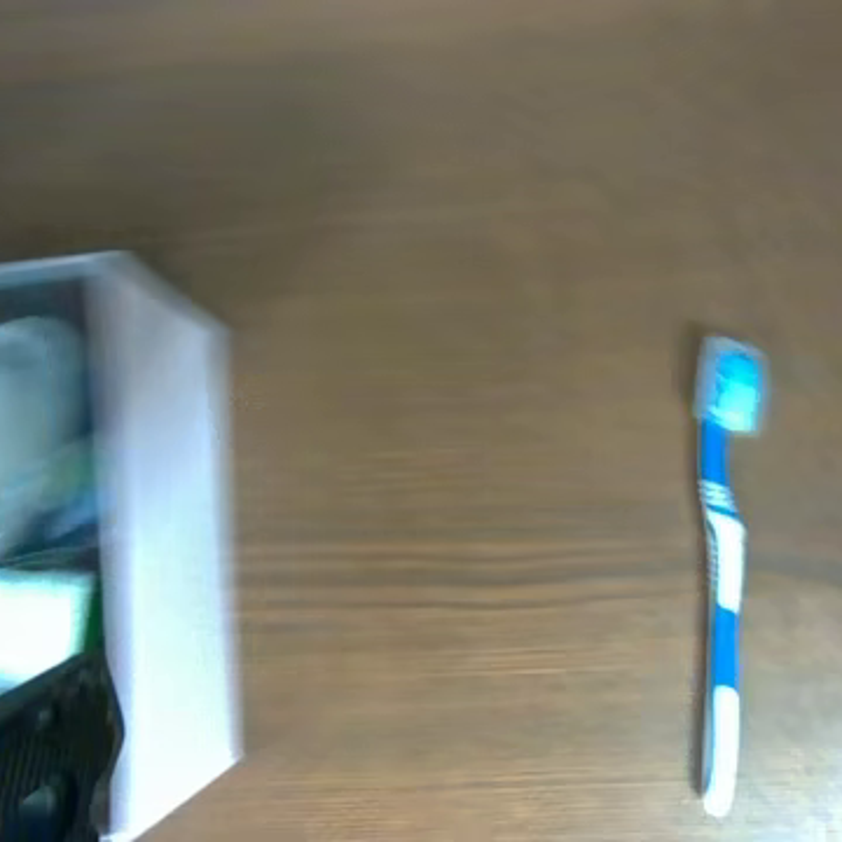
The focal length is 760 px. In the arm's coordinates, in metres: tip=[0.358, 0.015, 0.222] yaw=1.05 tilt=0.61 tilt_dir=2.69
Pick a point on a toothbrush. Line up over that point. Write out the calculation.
Toothbrush: at (733, 363)
Where the gripper would land: (512, 600)
Error right in the image ≈ 0.094 m
Error up in the image ≈ 0.100 m
Image right, in the arm's axes = (cos(yaw), sin(yaw)) = (cos(1.05), sin(1.05)) = (0.498, 0.867)
Image up, in the arm's axes = (-sin(yaw), cos(yaw)) = (-0.867, 0.498)
Move = error right × image right + error up × image up = 0.094 × (0.498, 0.867) + 0.100 × (-0.867, 0.498) = (-0.040, 0.131) m
New position = tip + move = (0.358, 0.015) + (-0.040, 0.131) = (0.318, 0.146) m
Distance to move = √((-0.040)² + 0.131²) = 0.137 m
Lined up to begin with (within 0.02 m)? 0.137 ≥ 0.02, so no
